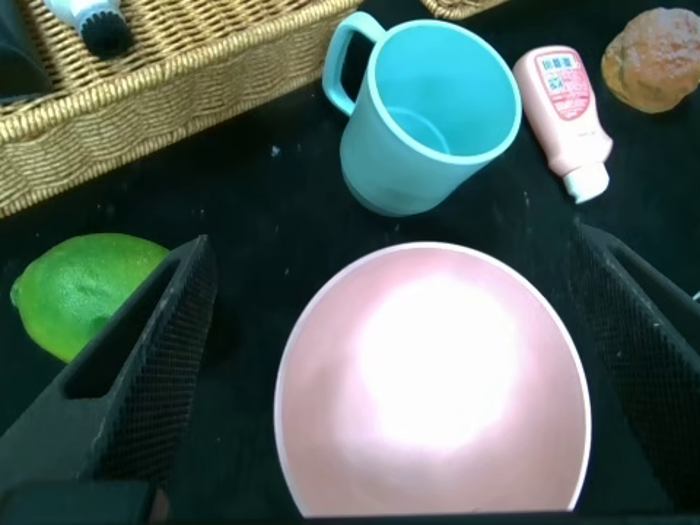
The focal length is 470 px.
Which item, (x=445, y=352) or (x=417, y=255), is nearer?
(x=417, y=255)

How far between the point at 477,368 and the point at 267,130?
195 mm

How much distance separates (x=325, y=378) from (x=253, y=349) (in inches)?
1.82

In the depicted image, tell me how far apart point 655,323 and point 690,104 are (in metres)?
0.427

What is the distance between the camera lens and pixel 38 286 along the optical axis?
0.641 ft

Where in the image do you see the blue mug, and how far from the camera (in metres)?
(426, 117), 0.298 metres

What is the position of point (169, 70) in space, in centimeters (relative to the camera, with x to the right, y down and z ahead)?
(-8.6, -9.2, 22.4)

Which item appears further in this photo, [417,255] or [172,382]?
[417,255]

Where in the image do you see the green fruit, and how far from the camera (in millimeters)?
[83,292], 196 millimeters

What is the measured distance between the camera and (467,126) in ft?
0.894

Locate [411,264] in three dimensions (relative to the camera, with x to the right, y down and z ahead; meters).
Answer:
(0.031, 0.001, 0.236)

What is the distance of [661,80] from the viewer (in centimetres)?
35.7

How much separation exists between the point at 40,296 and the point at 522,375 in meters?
0.234

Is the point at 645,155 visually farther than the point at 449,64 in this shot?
Yes

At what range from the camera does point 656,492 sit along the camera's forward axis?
0.975 ft

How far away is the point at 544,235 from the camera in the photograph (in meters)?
0.332

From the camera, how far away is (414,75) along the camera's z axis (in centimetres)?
26.8

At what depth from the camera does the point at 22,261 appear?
0.248 metres

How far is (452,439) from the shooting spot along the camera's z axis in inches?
10.50

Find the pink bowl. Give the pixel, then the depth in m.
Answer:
(433, 387), 0.273 m
